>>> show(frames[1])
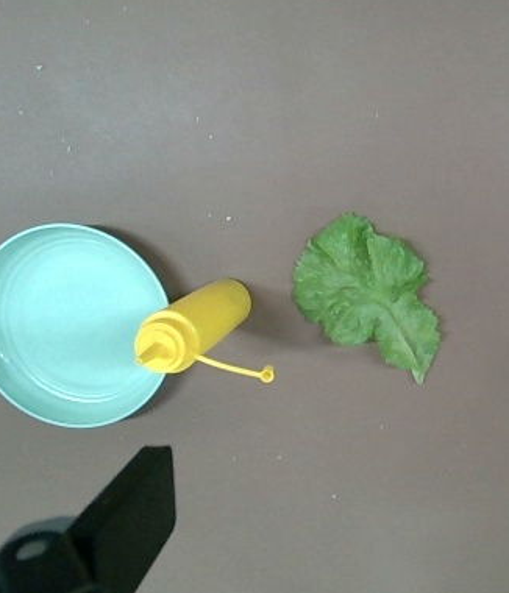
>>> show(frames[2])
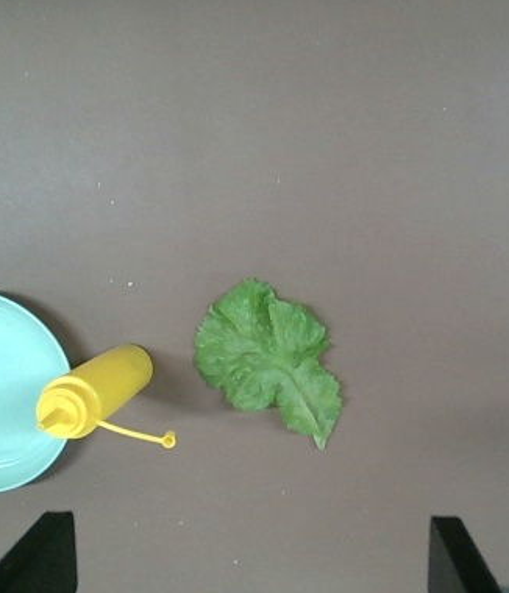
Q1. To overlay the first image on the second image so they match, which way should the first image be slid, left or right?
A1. Left

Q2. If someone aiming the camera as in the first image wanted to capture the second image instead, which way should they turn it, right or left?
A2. Right

